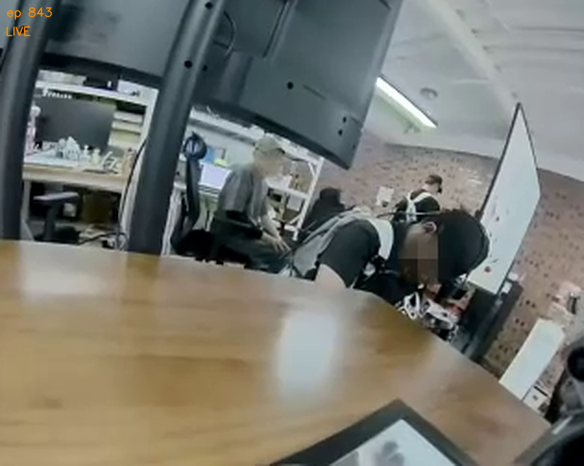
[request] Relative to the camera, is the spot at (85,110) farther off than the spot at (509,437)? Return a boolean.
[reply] true
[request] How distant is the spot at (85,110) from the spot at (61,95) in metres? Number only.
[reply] 0.46
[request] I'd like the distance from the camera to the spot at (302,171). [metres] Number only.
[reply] 3.64
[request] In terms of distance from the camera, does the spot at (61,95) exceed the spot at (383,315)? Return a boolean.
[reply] true
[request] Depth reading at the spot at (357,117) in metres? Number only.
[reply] 0.68
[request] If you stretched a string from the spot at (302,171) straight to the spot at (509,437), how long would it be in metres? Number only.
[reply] 3.58
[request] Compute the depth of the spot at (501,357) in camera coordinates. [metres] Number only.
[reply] 2.59
